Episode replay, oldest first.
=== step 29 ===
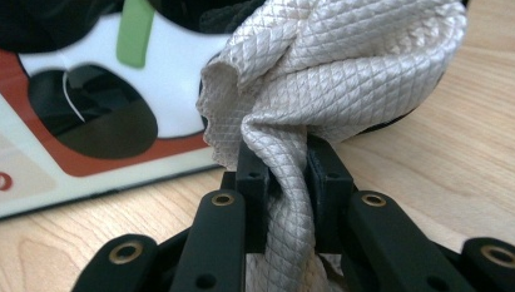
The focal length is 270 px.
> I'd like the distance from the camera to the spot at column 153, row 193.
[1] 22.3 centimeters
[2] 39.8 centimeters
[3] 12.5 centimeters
[3]
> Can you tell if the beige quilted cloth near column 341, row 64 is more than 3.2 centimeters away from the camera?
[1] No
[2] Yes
[2]
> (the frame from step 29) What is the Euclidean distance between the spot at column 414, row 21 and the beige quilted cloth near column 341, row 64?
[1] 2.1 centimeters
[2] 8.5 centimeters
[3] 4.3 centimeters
[1]
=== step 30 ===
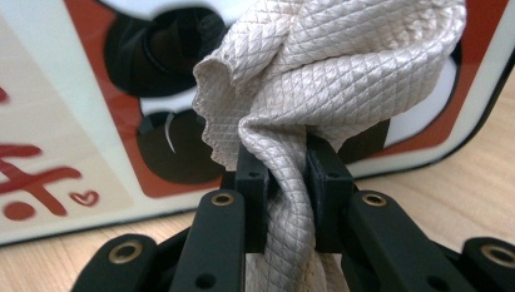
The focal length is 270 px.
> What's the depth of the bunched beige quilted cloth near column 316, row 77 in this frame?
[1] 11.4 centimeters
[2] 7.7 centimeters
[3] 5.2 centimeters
[2]
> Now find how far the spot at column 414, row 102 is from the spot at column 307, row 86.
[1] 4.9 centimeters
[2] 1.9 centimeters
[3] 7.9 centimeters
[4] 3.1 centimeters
[4]
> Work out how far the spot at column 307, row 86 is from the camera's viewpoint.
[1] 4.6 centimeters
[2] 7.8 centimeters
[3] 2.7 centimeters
[2]
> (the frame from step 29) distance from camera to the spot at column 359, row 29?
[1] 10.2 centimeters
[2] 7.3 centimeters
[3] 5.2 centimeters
[2]
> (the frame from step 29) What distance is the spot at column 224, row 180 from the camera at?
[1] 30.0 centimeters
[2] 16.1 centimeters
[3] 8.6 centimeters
[3]
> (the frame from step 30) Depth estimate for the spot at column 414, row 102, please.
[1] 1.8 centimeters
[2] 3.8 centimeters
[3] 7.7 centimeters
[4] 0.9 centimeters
[3]
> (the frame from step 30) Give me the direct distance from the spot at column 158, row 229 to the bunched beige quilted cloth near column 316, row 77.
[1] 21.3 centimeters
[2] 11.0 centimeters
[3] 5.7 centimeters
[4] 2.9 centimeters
[2]
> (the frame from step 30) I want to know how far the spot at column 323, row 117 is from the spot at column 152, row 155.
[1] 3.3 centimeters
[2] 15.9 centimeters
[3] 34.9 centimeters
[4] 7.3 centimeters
[4]
